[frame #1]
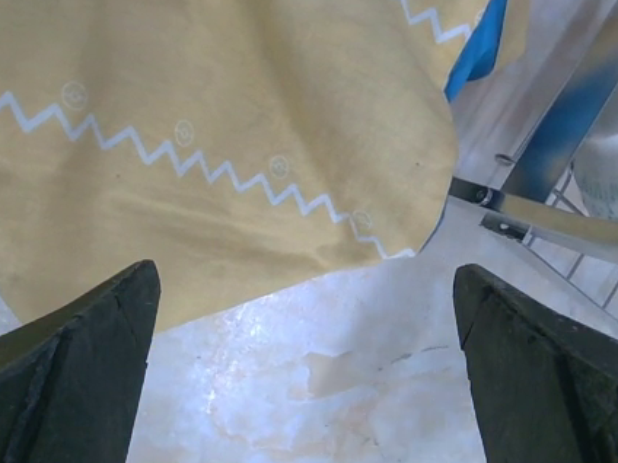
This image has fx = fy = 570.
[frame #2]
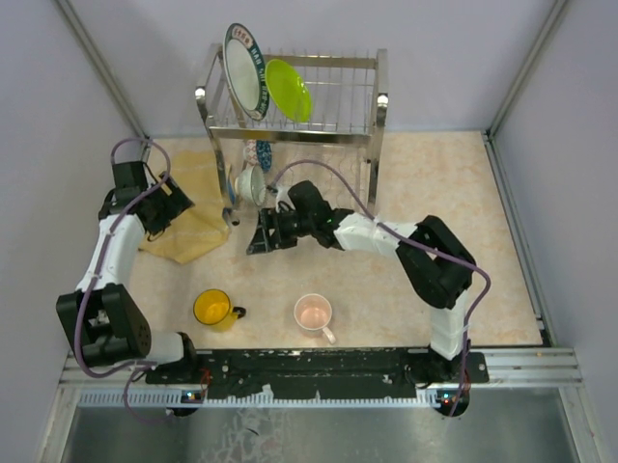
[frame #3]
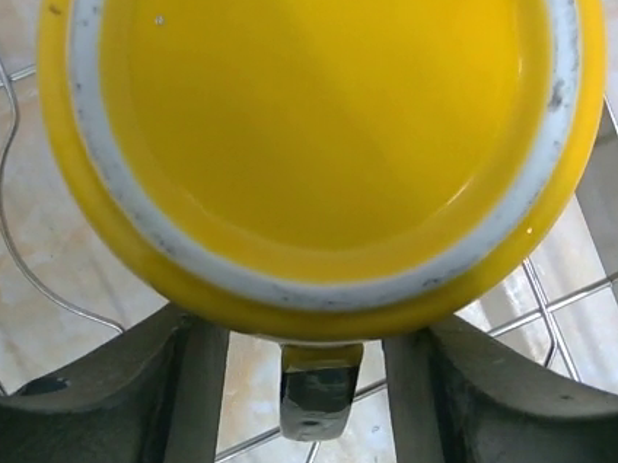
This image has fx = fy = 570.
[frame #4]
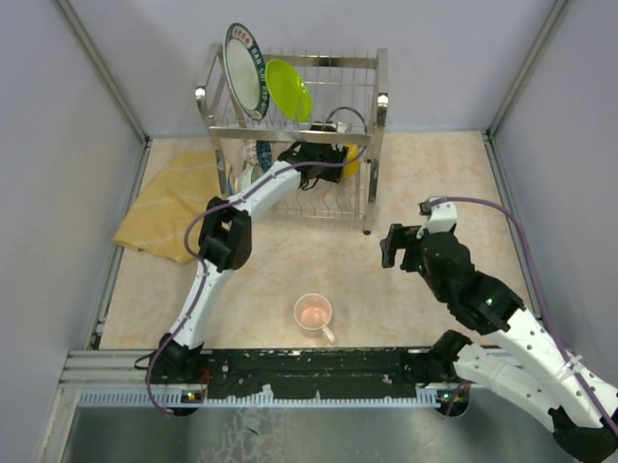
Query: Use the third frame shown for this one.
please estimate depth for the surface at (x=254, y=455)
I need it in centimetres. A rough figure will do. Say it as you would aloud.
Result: twenty-two centimetres
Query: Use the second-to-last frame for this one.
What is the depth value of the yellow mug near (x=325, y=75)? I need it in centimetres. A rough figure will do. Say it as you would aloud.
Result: eight centimetres
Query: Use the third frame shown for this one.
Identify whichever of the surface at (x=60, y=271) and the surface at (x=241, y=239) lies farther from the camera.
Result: the surface at (x=60, y=271)
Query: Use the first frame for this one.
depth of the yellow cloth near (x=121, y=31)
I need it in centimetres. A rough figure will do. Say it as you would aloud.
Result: twenty-two centimetres
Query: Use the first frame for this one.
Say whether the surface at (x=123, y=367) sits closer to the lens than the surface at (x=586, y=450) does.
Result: no
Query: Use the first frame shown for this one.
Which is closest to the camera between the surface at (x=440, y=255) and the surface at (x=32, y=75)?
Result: the surface at (x=32, y=75)
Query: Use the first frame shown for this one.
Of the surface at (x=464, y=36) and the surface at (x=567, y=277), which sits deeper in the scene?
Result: the surface at (x=567, y=277)
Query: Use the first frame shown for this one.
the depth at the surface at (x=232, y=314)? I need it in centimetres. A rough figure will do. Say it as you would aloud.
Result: twenty-nine centimetres
